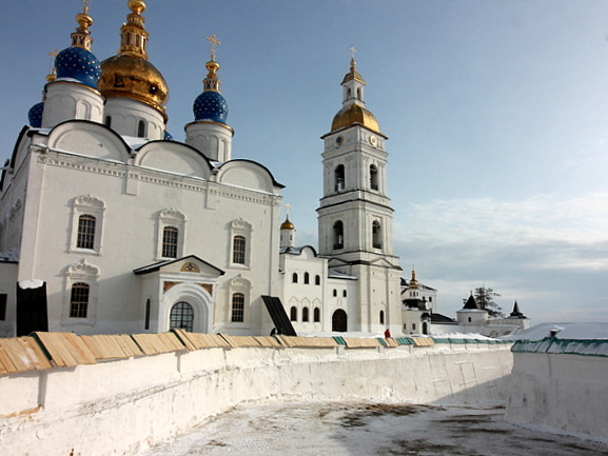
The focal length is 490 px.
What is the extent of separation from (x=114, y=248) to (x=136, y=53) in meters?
10.5

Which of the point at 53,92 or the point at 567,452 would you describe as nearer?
the point at 567,452

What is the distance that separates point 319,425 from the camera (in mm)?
9569

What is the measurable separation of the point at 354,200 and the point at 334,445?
2521 centimetres

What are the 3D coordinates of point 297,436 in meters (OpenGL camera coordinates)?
(-0.12, -3.70, -8.52)

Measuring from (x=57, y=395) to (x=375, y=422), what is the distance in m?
7.06

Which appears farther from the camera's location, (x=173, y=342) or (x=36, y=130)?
(x=36, y=130)

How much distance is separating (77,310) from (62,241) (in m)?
2.42

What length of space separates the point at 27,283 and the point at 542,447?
49.2 ft

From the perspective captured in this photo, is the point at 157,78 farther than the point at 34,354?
Yes

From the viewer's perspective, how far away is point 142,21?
23.4 m

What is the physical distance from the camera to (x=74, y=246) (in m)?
16.6

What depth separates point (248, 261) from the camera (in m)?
20.5

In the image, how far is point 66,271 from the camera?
643 inches

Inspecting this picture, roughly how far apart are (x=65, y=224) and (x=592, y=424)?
15878 mm

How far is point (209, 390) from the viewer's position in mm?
9802

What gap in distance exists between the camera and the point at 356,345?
16343 millimetres

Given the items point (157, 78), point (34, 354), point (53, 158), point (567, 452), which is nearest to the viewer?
point (34, 354)

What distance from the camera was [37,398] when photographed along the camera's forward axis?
17.2 feet

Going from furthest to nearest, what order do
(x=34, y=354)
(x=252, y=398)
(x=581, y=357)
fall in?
(x=252, y=398)
(x=581, y=357)
(x=34, y=354)

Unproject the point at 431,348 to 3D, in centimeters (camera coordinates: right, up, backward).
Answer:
(502, -476, -1943)

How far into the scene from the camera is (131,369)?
698 cm

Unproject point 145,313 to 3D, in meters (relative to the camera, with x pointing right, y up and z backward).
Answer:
(-5.69, -3.07, -17.18)
